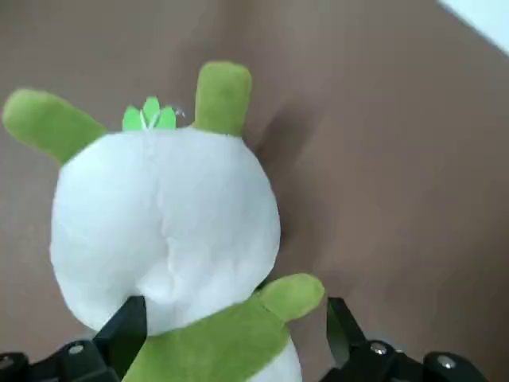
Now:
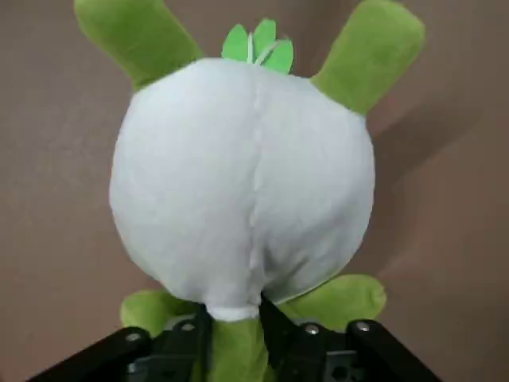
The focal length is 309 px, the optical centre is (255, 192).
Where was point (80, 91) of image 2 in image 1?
[27, 184]
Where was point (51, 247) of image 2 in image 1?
[24, 333]
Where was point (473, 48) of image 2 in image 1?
[350, 87]
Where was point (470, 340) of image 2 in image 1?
[401, 320]
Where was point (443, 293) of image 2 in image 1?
[372, 287]
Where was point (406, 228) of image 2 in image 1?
[331, 241]
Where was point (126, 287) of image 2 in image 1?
hidden
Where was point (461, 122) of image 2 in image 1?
[355, 147]
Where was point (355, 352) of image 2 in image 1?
on the gripper
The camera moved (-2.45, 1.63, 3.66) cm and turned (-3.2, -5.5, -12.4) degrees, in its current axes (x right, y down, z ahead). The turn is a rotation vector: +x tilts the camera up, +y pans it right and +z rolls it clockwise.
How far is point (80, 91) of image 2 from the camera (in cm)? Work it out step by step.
Same point in image 1: (27, 184)
Lens distortion: small
With the camera's turn undone = (27, 184) rotated by (3.2, 5.5, 12.4) degrees = (77, 125)
Disparity in y = 125 - 91 = 34 px
Pixels from centre = 125 - 192 = -67 px
Depth = (focal length · move down - pixels from centre · move ahead) / disparity = (309 · 1.63 - (-67) · 3.66) / 34 = (503.67 - (-245.22)) / 34 = 748.89 / 34 = 22.0 cm
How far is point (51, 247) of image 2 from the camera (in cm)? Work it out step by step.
Same point in image 1: (24, 333)
Lens distortion: small
With the camera's turn undone = (24, 333) rotated by (3.2, 5.5, 12.4) degrees = (50, 259)
Disparity in y = 259 - 247 = 12 px
Pixels from centre = 259 - 192 = 67 px
Depth = (focal length · move down - pixels from centre · move ahead) / disparity = (309 · 1.63 - 67 · 3.66) / 12 = (503.67 - 245.22) / 12 = 258.45 / 12 = 21.5 cm
